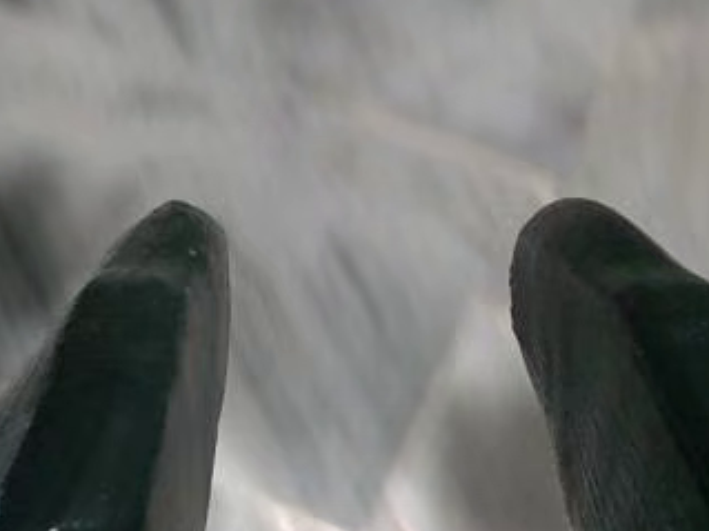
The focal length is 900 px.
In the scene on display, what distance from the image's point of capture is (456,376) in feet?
2.286

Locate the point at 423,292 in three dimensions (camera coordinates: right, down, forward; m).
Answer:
(0.053, 0.021, 0.713)

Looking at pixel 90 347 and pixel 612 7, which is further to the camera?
pixel 612 7

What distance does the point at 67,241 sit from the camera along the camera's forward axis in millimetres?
729

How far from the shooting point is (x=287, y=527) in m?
0.668

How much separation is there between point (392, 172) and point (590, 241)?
0.655m

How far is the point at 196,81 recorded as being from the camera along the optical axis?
0.766 metres

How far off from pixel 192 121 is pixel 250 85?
0.058 m

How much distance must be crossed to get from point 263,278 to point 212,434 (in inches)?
25.07

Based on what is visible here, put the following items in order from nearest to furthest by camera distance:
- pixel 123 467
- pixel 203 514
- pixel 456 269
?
pixel 123 467, pixel 203 514, pixel 456 269

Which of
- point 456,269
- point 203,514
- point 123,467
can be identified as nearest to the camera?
point 123,467

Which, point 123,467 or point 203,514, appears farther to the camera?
point 203,514

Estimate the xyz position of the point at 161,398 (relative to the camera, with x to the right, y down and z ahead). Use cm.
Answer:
(-1.4, 0.9, 6.3)

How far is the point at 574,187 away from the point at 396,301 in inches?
6.81

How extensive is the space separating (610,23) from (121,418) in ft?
2.588

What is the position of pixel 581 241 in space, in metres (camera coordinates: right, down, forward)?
(0.022, -0.002, 0.090)

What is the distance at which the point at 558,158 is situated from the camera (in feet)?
2.434

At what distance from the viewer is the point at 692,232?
72.4 centimetres

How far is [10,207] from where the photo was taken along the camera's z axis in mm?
740

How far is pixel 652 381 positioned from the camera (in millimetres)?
68

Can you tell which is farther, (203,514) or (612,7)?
(612,7)

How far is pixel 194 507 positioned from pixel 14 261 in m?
0.704

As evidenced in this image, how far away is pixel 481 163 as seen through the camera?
0.742m
